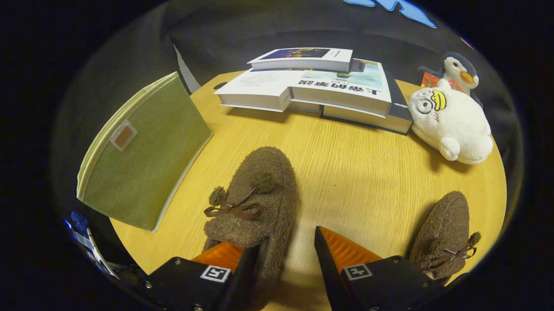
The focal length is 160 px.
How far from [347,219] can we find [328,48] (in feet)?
1.514

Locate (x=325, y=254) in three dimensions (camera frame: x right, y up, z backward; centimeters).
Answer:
(3.1, -7.4, -8.3)

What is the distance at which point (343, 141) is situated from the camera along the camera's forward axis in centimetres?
24.3

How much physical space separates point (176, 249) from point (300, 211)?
0.694 ft

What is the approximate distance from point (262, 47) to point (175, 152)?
0.568m

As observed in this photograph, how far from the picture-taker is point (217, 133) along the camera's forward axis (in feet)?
1.075

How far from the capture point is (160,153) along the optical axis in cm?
21.4

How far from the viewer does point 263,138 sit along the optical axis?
0.937 feet

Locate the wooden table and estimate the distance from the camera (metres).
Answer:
[361,179], 0.194 metres

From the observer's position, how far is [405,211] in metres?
0.147

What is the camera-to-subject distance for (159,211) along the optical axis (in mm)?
221

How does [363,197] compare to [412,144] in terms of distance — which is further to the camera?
[412,144]

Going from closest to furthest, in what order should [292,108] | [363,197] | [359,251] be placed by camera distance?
1. [359,251]
2. [363,197]
3. [292,108]

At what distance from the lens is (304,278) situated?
0.128m

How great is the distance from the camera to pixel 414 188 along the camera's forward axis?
6.37 inches

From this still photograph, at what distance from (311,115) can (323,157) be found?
115 millimetres

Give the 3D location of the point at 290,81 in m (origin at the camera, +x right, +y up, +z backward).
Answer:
(0.021, 0.153, -0.261)

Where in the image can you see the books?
(312,87)

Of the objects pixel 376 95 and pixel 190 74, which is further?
pixel 190 74
